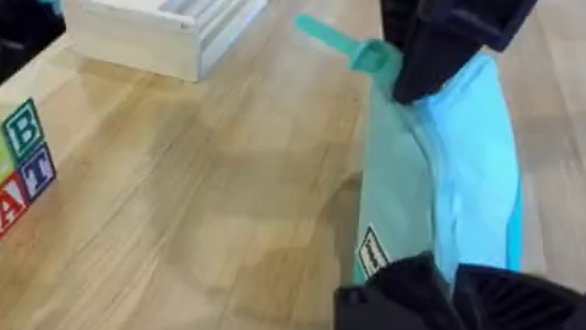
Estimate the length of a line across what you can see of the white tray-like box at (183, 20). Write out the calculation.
Real span ≈ 16.6 cm
Opposite edges: (65, 20), (252, 20)
Span in the image = 252 - 65 = 187 px
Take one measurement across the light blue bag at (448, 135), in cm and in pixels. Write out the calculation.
Real span ≈ 7.0 cm
Opposite edges: (365, 154), (511, 121)
Span in the image = √((511 - 365)² + (154 - 121)²) = 150 px
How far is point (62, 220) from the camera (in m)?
0.31
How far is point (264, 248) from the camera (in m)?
0.31
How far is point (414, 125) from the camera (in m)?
0.23
